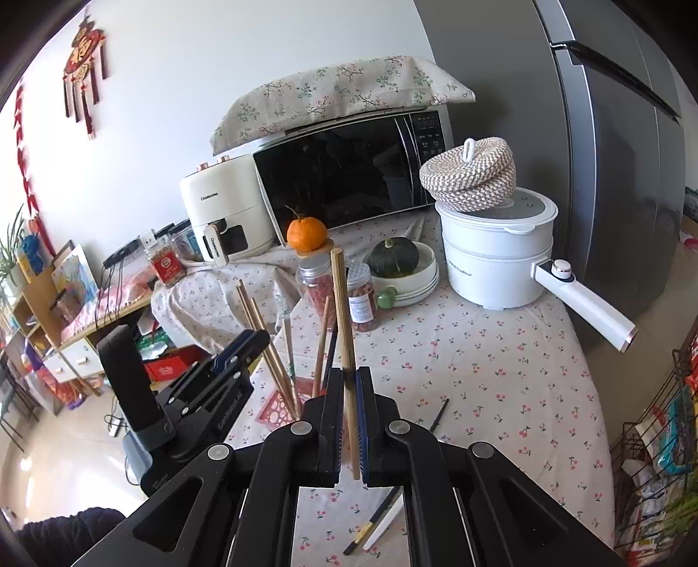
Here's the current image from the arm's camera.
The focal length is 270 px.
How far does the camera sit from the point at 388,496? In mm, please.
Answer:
258 mm.
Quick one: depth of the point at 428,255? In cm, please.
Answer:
I'd say 52.8 cm.
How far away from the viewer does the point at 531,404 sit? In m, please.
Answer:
It's about 0.293 m away.
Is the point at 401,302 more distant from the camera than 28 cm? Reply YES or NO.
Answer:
YES
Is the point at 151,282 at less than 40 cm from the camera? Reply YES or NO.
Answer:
NO
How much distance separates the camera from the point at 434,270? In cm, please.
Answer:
About 50.8 cm from the camera.
